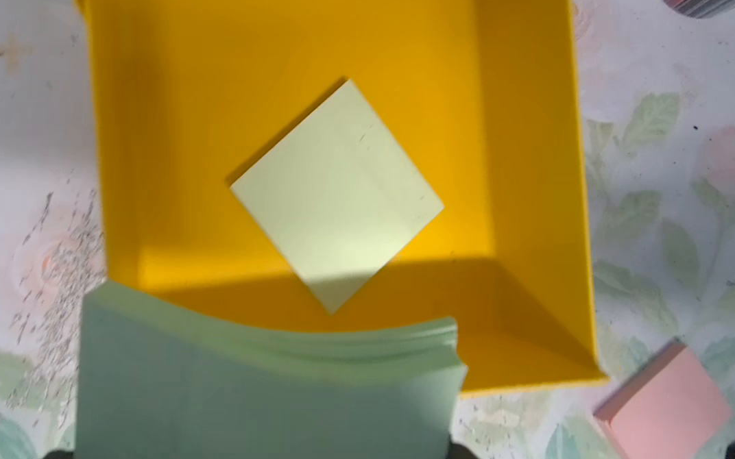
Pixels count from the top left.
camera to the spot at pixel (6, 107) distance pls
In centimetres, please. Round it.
I'd say 24cm.
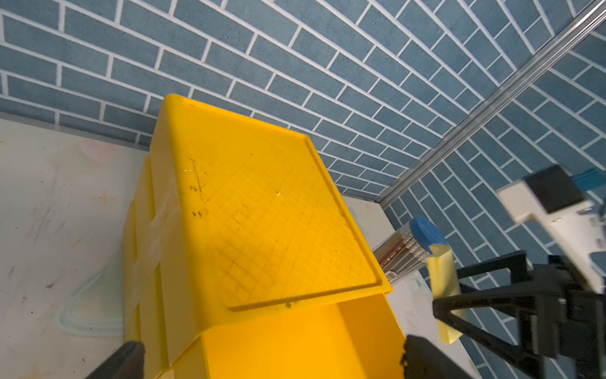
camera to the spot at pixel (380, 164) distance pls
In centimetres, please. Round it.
I'd say 83cm.
